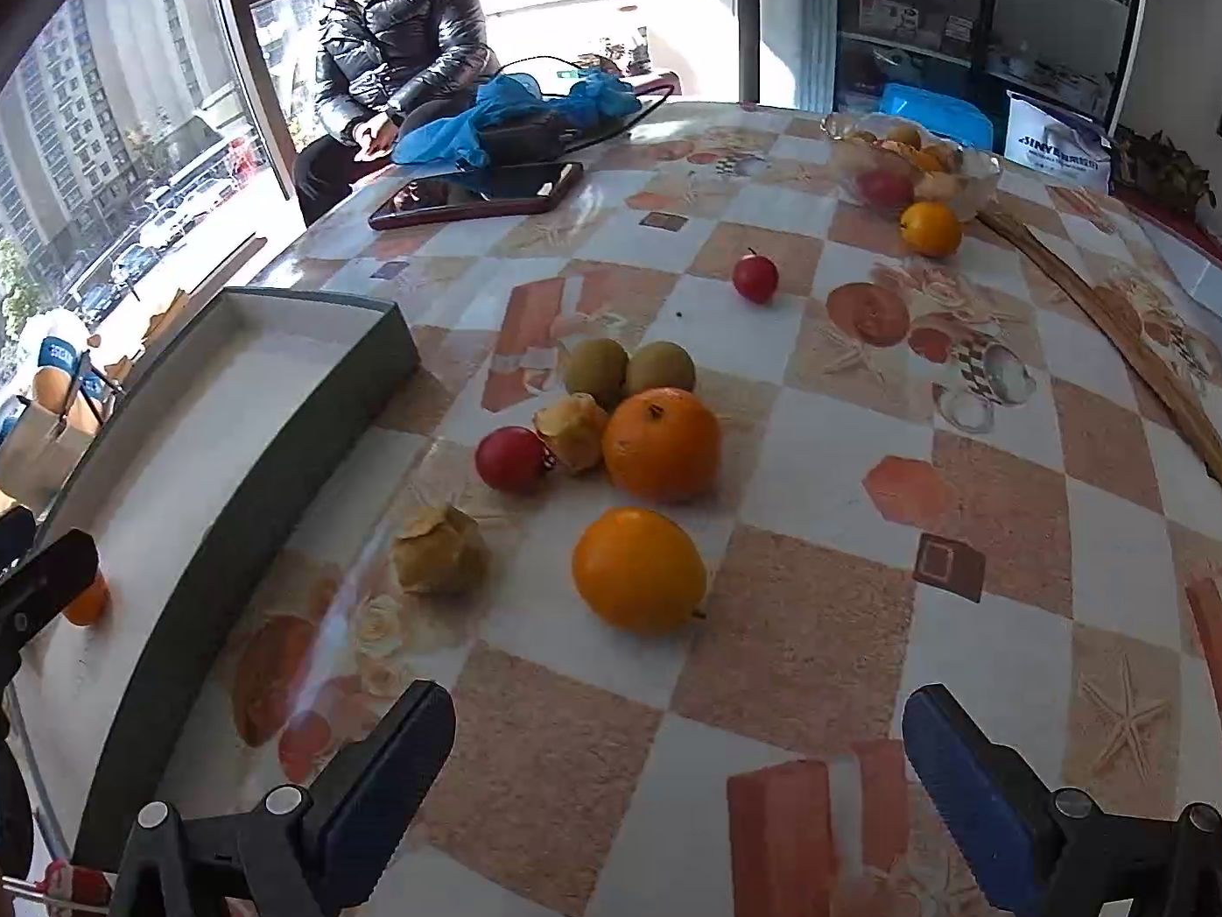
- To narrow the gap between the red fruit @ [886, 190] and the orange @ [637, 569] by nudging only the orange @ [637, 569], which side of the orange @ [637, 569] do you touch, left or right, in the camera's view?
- Left.
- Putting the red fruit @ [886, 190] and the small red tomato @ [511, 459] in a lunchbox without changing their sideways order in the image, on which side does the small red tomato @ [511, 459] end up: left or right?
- Left.
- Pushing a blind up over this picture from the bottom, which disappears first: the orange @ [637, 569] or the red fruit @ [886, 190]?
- The orange.
